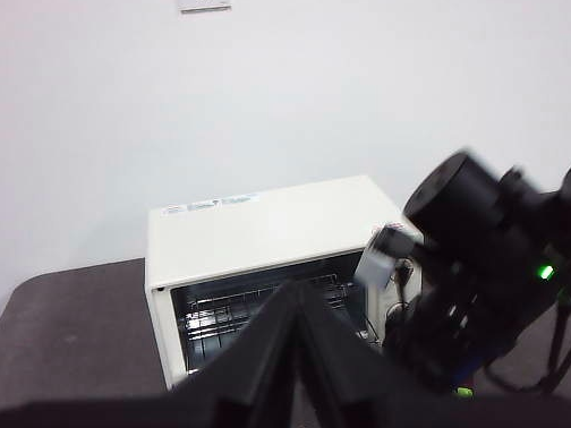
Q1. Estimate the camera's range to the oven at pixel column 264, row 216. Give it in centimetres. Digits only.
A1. 73.5

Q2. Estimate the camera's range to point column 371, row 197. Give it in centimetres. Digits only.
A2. 76.6

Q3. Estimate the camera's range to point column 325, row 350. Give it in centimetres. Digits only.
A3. 9.4

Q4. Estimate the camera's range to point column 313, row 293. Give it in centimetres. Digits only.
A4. 12.2

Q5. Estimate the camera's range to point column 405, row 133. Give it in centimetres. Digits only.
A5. 104.2

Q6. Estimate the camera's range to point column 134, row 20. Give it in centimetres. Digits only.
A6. 84.5

